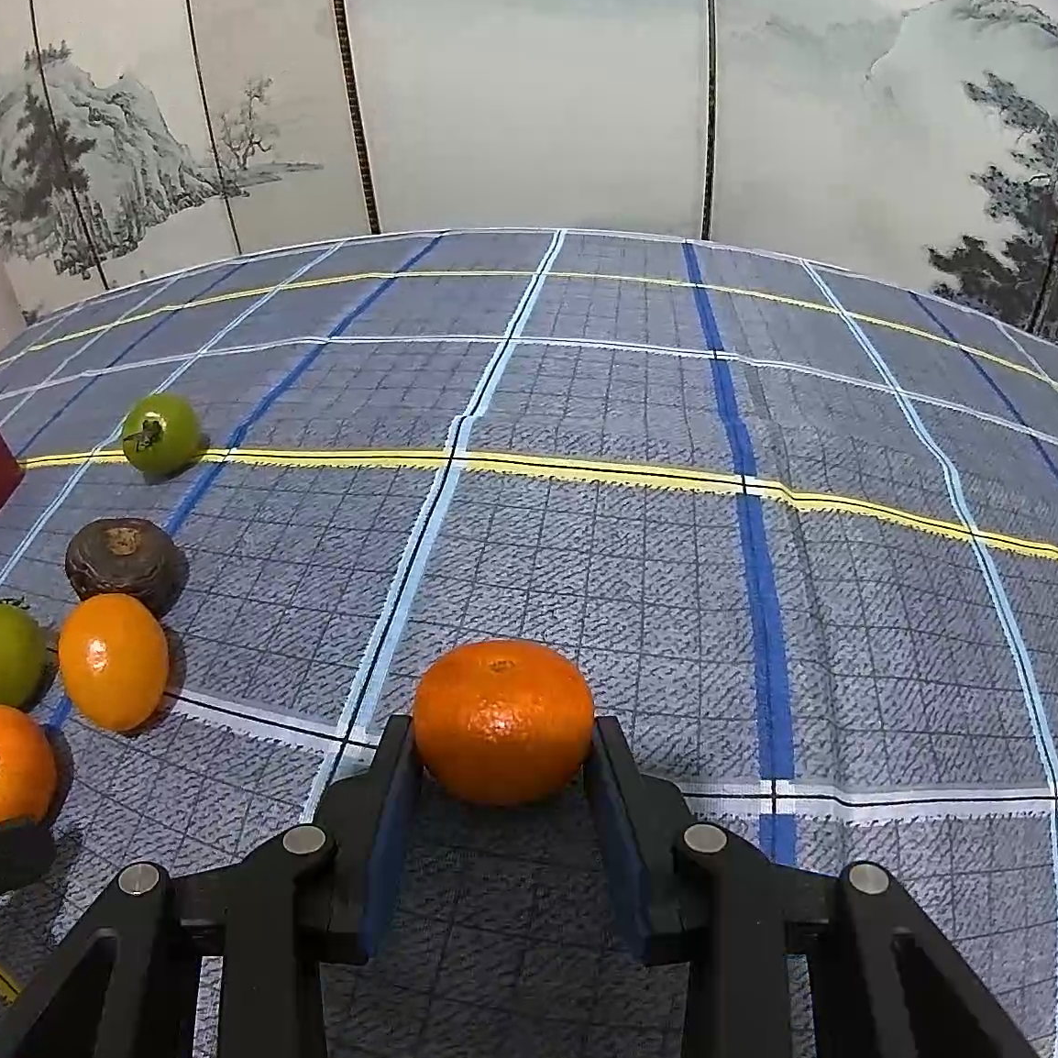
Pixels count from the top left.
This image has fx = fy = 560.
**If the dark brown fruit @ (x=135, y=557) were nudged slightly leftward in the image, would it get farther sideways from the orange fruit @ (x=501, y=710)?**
Yes.

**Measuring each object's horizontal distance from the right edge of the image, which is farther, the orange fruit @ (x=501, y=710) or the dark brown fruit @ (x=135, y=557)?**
The dark brown fruit.

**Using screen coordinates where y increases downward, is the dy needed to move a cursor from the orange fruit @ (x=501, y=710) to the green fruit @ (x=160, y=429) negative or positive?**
Negative.

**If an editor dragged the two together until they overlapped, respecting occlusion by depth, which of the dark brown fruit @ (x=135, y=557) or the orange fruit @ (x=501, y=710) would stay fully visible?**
The orange fruit.

